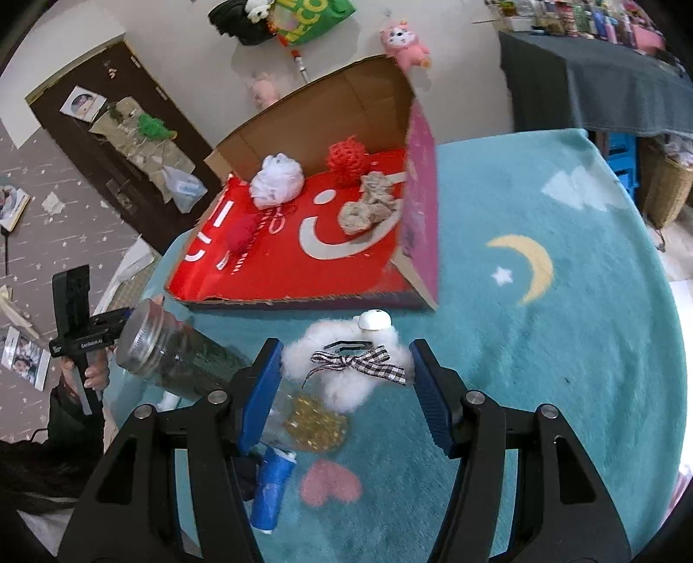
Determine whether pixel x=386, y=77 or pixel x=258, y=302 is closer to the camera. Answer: The nearer one is pixel x=258, y=302.
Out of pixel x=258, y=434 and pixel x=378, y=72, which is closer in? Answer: Closer: pixel x=258, y=434
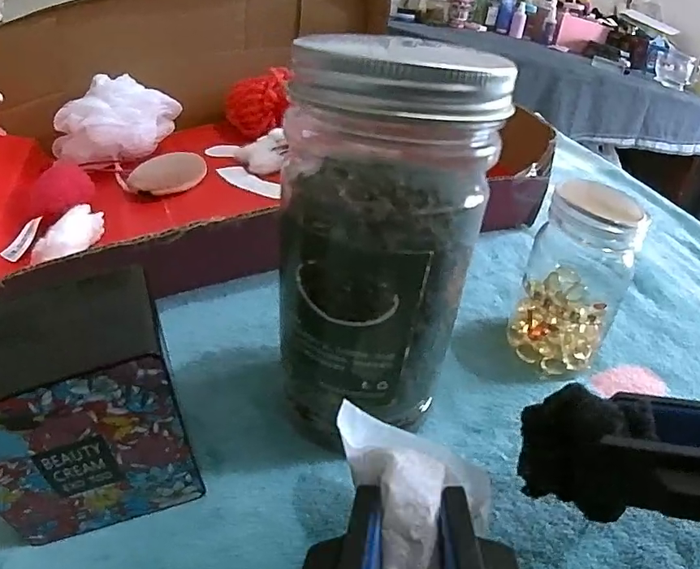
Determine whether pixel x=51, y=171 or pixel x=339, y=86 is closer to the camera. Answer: The nearer one is pixel x=339, y=86.
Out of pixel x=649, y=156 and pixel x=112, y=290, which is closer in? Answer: Closer: pixel x=112, y=290
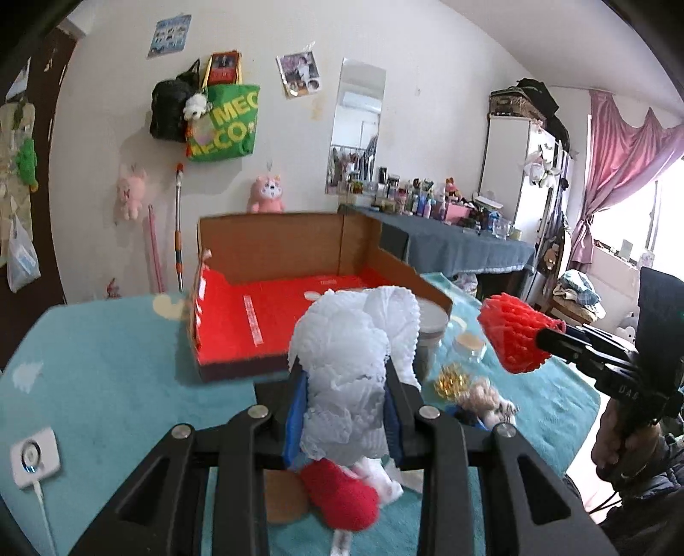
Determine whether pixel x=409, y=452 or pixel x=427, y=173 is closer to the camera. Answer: The nearer one is pixel x=409, y=452.
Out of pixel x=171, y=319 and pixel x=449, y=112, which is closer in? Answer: Closer: pixel x=171, y=319
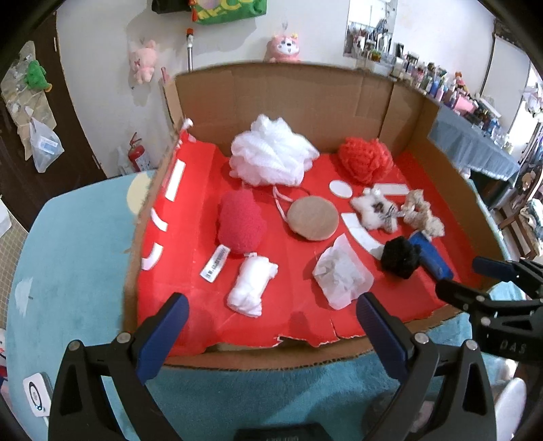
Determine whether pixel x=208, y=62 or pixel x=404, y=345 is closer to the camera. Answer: The nearer one is pixel x=404, y=345.
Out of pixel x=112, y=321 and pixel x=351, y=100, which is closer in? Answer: Closer: pixel x=112, y=321
